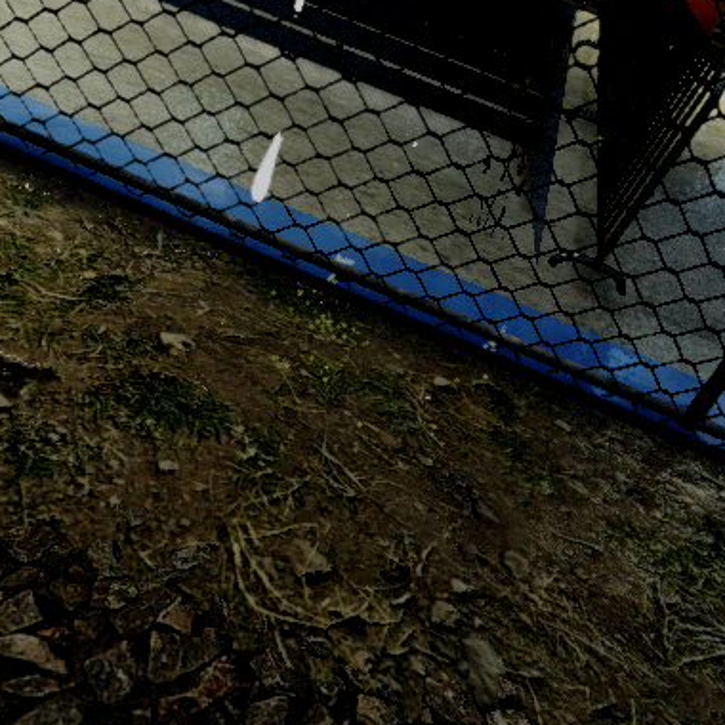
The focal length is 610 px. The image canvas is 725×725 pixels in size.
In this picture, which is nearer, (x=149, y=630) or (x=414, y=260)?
(x=149, y=630)

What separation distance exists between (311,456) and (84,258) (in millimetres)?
853

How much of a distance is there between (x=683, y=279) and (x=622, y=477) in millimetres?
1855

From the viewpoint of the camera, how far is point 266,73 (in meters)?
4.70

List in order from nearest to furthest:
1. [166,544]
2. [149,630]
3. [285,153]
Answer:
1. [149,630]
2. [166,544]
3. [285,153]

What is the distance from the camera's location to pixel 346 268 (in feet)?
6.09

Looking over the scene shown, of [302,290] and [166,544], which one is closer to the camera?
[166,544]

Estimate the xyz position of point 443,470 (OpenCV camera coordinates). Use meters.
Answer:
(0.18, 0.24, 1.37)

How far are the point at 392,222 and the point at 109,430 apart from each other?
173 cm

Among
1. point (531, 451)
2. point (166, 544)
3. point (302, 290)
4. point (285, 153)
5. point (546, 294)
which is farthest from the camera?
point (285, 153)

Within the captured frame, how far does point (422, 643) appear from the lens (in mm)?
993

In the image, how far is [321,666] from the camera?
0.90m

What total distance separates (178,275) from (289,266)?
353 mm

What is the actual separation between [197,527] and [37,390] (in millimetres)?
426

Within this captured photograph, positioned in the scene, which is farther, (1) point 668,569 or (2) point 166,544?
(1) point 668,569

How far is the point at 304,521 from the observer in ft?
3.66

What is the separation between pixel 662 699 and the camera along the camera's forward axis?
3.50 feet

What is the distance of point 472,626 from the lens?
3.45 feet

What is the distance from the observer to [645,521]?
1476mm

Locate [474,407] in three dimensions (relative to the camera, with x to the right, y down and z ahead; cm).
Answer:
(30, 12, 164)

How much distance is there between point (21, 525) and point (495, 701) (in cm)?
76

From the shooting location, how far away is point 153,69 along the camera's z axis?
3500 mm

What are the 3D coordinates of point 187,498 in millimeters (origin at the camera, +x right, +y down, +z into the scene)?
(-301, 232, 1066)
